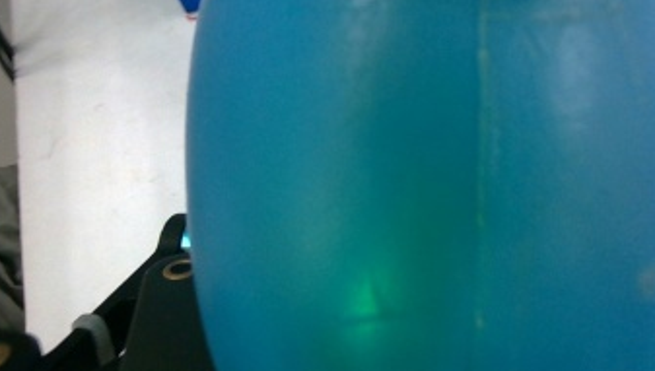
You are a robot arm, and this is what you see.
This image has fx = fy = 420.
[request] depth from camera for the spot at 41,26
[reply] Around 36.6 cm.
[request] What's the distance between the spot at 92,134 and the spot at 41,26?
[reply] Around 13.3 cm.
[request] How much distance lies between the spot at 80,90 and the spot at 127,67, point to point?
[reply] Around 3.9 cm.
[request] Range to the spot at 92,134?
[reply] Around 31.5 cm.
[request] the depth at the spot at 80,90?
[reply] Around 33.3 cm.
